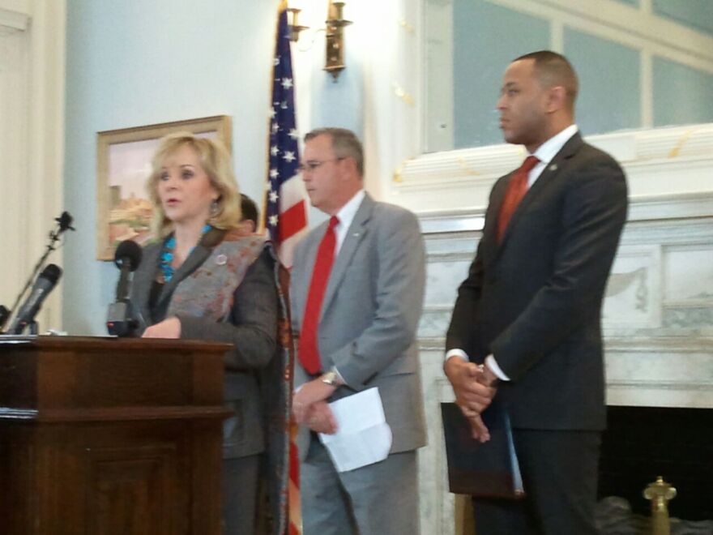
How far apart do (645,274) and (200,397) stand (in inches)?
78.6

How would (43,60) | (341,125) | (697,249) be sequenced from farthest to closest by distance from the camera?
(43,60) → (341,125) → (697,249)

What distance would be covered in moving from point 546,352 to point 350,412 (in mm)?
730

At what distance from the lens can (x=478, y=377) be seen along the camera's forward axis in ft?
7.62

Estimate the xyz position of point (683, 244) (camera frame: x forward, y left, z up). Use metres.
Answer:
(3.54, -1.13, 0.08)

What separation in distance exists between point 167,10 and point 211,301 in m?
2.99

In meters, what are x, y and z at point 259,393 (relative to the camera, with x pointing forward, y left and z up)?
(2.68, 0.25, -0.33)

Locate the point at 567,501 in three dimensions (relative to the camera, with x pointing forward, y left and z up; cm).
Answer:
(221, -45, -50)

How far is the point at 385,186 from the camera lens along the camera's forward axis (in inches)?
172

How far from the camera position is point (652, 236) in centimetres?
360

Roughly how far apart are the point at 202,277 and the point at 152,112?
275 cm

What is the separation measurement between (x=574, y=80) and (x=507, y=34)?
1933 mm

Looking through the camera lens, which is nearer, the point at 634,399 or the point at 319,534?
the point at 319,534

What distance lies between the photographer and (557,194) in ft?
7.57

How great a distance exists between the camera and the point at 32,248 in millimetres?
5434

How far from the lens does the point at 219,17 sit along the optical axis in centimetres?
500

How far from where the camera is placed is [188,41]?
511 cm

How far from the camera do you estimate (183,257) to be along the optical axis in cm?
279

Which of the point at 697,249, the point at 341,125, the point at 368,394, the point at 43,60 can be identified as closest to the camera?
the point at 368,394

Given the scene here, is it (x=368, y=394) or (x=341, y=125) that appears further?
(x=341, y=125)

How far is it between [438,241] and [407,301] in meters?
1.31

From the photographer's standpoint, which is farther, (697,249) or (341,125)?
(341,125)

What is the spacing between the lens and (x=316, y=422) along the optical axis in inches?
111
